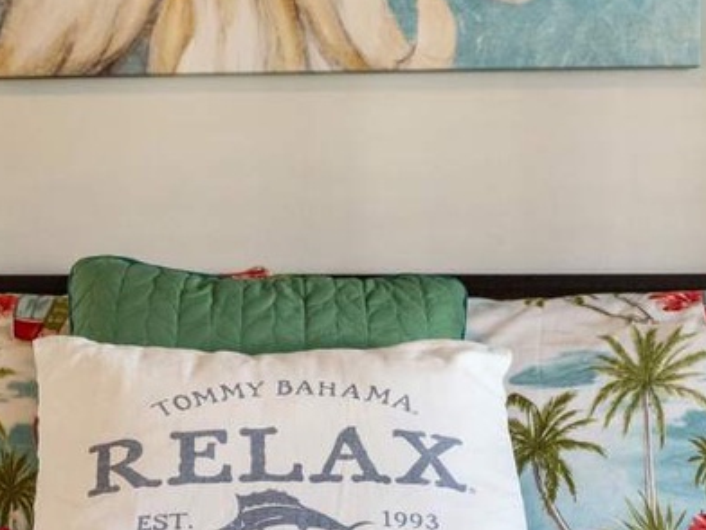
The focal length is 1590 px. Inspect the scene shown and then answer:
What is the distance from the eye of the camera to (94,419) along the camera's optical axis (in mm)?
1557

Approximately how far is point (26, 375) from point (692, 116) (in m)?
0.94

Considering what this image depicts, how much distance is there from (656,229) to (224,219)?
1.90ft

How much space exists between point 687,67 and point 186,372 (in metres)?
0.89

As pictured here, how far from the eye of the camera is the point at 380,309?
175cm

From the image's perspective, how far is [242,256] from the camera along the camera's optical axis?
7.07 feet

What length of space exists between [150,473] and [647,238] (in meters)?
0.89

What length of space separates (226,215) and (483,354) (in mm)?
619

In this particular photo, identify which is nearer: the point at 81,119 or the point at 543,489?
the point at 543,489

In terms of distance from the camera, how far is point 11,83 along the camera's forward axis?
7.07ft

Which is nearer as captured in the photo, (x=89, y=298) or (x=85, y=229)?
(x=89, y=298)

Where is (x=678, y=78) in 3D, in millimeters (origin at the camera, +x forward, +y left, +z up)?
(2130, -431, 247)

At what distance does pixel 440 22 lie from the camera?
2.10 m

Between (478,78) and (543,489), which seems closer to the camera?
(543,489)

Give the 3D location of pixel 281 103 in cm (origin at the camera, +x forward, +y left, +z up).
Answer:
(214, 10, 22)

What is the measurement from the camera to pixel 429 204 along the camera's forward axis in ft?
7.04

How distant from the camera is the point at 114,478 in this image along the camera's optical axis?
151 cm

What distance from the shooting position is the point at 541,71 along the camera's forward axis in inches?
83.8

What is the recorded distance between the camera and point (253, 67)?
6.94 feet

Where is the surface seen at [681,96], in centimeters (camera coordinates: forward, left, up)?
(213, -44, 22)

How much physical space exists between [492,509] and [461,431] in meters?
0.08
